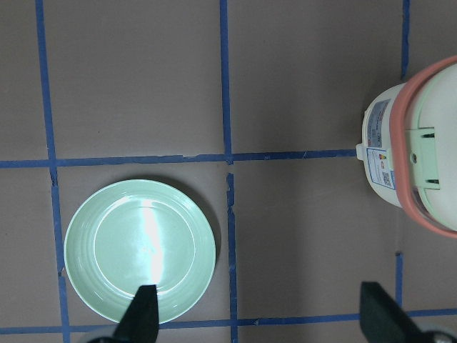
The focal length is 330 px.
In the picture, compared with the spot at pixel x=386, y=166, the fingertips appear lower.
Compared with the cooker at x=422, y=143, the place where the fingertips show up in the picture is lower.
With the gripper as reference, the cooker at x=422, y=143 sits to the right.
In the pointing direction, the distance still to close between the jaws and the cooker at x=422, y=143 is 15.5 cm.
